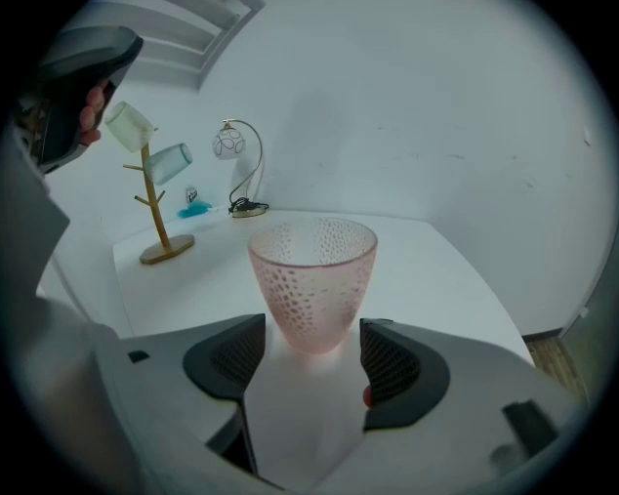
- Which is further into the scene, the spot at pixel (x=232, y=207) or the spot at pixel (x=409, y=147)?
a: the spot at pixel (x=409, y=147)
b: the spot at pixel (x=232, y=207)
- b
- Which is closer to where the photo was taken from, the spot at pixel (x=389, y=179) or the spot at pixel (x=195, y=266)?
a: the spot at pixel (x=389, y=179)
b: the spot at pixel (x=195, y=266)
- b
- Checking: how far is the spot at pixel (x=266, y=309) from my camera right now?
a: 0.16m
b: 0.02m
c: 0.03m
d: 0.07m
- a
